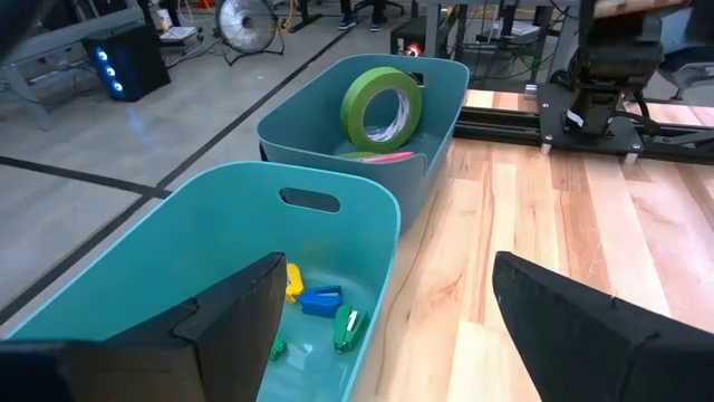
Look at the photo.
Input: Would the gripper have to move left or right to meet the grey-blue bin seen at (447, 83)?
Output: right
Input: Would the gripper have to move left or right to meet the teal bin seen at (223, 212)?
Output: left
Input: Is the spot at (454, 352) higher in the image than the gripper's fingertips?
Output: no
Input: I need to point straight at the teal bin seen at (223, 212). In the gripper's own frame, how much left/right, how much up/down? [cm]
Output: 13.8 cm left; 6.7 cm down
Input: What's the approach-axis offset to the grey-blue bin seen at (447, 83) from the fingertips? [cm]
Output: 42.5 cm
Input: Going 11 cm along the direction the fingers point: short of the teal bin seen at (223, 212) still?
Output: yes
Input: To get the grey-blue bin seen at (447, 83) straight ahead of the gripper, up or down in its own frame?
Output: up
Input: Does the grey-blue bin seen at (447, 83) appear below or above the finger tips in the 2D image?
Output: above
